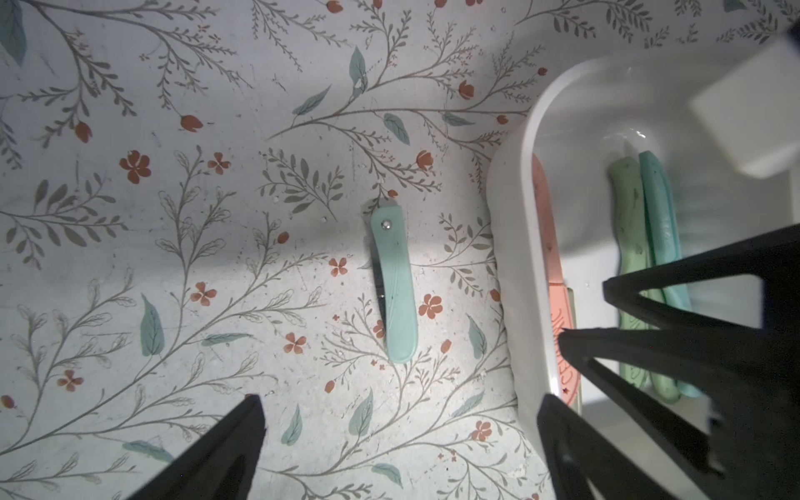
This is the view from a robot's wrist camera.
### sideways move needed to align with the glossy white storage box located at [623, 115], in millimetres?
Around 158 millimetres right.

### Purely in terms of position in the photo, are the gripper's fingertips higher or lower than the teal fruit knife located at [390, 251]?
The gripper's fingertips are lower in the photo.

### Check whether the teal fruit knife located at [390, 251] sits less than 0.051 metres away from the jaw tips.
No.

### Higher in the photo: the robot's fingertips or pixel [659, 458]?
In the photo, the robot's fingertips appear higher than pixel [659, 458].

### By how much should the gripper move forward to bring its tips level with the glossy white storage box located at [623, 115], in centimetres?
That'd be 15.4 centimetres.

